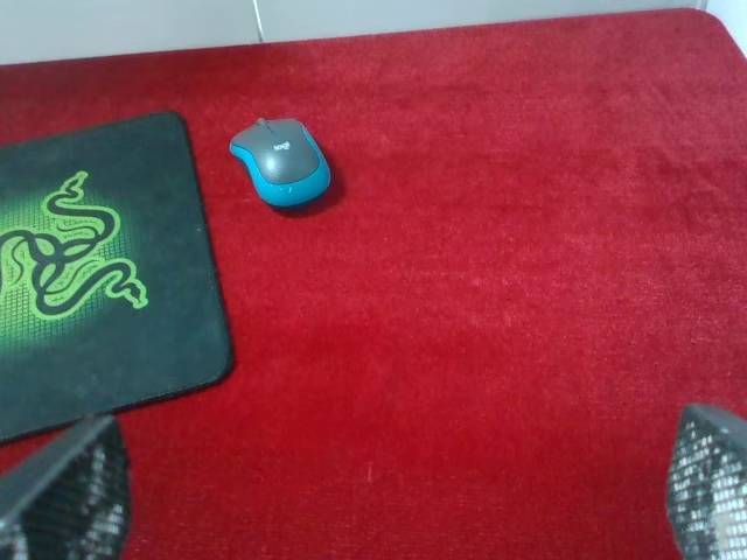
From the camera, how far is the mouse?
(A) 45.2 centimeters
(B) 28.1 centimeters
(A) 45.2 centimeters
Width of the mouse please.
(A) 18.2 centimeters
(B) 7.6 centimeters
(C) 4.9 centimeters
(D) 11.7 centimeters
(C) 4.9 centimeters
